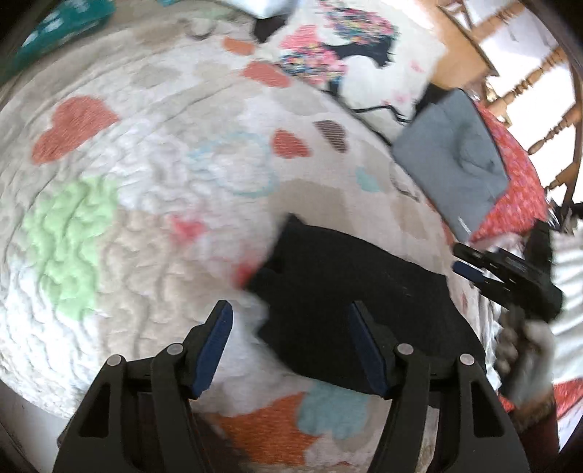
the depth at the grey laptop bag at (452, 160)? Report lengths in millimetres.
413 mm
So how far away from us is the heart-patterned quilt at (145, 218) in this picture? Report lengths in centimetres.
13.1 cm
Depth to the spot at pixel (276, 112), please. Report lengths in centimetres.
27.8 cm
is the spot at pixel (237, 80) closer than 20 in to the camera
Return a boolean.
true
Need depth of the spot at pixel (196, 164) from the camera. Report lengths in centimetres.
17.6 cm
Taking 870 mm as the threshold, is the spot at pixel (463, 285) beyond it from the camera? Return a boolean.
false
